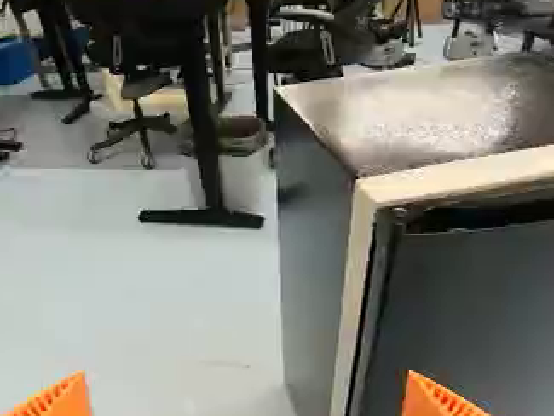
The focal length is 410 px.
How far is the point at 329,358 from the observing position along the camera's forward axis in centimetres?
61.0

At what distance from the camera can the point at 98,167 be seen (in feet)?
7.851

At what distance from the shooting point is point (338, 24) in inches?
66.32

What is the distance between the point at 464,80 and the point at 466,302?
363mm

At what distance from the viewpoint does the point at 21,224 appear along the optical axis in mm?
1899

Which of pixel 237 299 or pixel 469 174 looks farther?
pixel 237 299

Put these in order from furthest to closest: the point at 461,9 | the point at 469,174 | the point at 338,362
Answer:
the point at 461,9, the point at 338,362, the point at 469,174

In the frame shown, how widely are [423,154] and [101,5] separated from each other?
0.900m

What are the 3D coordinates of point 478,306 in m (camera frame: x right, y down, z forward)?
(0.217, 0.107, 0.442)

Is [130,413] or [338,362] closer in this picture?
[338,362]

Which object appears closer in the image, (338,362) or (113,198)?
(338,362)

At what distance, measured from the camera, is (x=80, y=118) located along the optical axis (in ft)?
10.443

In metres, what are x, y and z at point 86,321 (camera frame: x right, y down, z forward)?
(-0.661, 0.388, 1.319)

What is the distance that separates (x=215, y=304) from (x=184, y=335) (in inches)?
6.43

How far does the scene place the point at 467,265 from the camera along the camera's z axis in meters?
0.403

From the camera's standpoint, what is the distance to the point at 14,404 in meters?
1.033

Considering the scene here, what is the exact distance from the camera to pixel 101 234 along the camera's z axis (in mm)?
1787

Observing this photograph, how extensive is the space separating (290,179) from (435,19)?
5004 mm

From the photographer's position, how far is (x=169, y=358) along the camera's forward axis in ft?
3.831

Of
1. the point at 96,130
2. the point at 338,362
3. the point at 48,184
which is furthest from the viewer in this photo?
the point at 96,130

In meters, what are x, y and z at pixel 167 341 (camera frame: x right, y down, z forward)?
(-0.349, 0.426, 1.228)

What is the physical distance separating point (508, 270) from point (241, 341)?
3.091 ft

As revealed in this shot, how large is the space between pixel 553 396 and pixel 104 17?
3.944 feet
